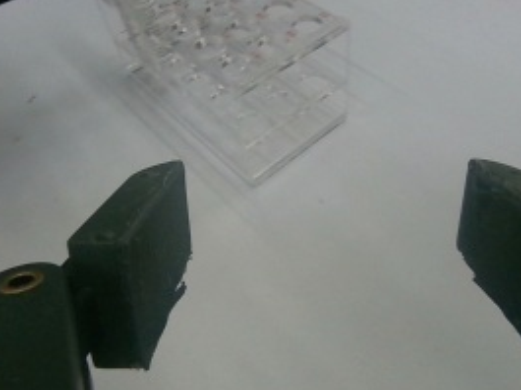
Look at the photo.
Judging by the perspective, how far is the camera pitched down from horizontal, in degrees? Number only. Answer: 54
